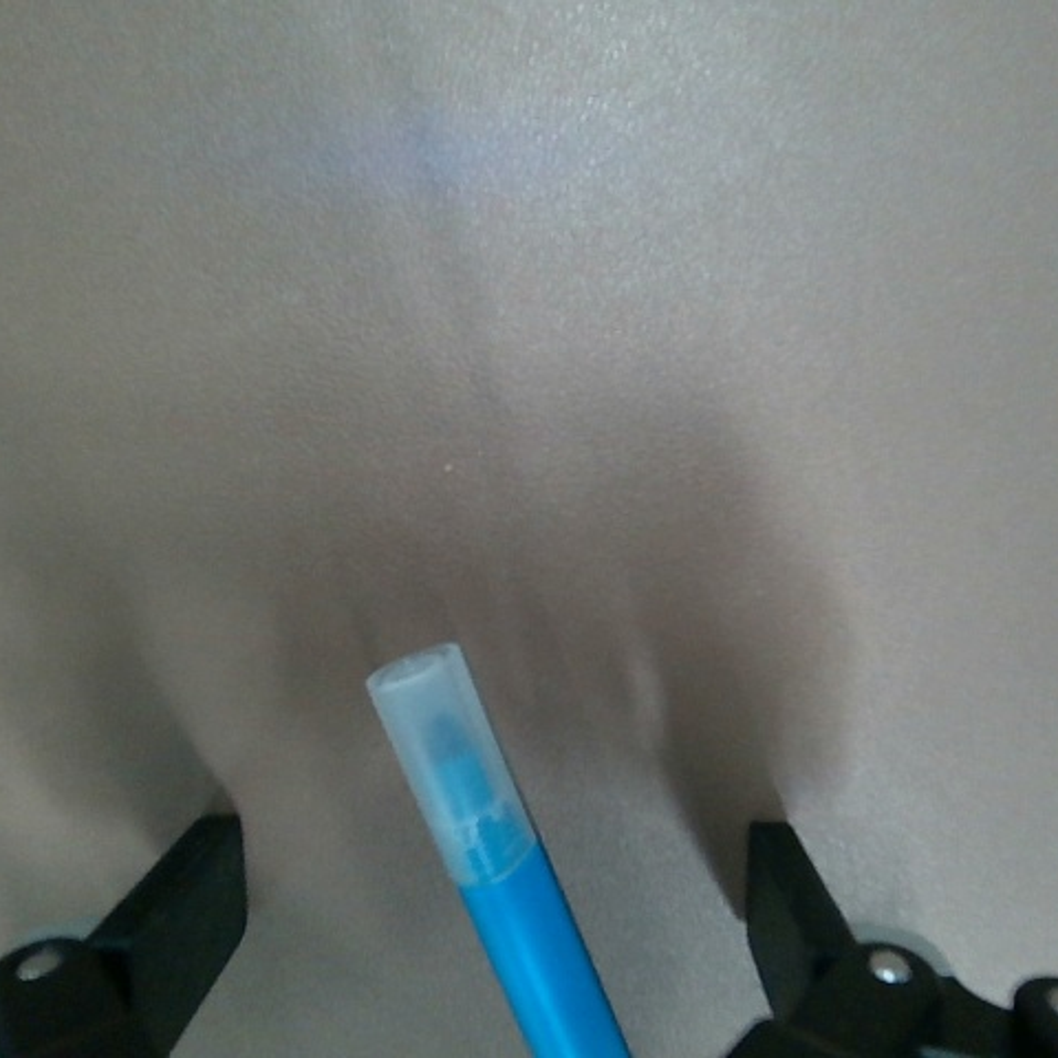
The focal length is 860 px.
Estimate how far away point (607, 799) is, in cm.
14.4
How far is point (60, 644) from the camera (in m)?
0.14
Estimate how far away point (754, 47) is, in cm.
12.4
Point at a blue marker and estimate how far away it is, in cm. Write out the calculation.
Position in the image: (422, 693)
Edges: (456, 882), (542, 846)
Apparent size = √((542 - 456)² + (882 - 846)²) = 93 px
Physical size ≈ 1.5 cm
Depth = focal length × physical size / apparent size = 860 × 1.5 / 93 = 13.9 cm
